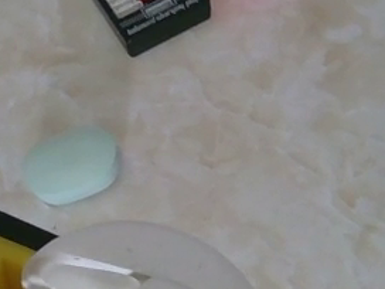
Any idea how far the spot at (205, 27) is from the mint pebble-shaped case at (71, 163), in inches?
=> Around 5.7 inches, point to point.
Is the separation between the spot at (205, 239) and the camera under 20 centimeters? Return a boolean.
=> false
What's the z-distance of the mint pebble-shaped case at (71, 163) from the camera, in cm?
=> 33.1 centimeters or so.
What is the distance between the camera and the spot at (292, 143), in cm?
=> Around 35.8 centimeters.
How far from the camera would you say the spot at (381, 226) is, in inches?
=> Looks like 13.0 inches.
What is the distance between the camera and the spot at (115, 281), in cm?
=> Maybe 10.3 centimeters.
